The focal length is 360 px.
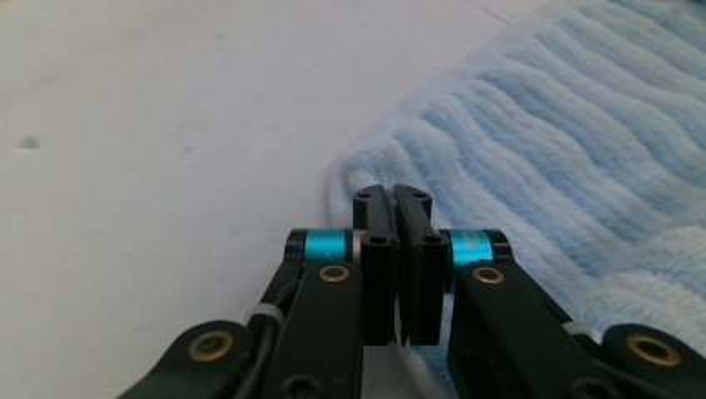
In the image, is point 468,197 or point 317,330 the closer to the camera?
point 317,330

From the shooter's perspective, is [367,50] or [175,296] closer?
[175,296]

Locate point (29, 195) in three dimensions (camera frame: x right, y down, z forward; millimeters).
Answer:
(-111, -1, 123)

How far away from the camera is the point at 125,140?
0.134m

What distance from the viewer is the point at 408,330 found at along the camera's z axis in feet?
0.271

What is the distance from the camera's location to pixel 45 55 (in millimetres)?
155

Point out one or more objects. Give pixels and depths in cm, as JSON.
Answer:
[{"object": "towel", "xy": [566, 142], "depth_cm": 12.5}]

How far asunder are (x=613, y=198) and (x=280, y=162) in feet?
0.358

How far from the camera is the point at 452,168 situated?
0.116 meters

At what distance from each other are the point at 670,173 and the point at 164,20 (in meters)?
0.213

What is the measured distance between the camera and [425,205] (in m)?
0.093

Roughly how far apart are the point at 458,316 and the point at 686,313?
2.52 inches

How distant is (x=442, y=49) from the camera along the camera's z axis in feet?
0.529

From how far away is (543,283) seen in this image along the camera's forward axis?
3.70 inches

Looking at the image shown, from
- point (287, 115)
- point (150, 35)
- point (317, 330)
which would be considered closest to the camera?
point (317, 330)

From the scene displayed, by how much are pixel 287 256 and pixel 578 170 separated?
0.098 metres

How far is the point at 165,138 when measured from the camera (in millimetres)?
135

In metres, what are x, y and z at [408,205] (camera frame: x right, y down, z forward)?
(0.014, 0.001, 0.090)
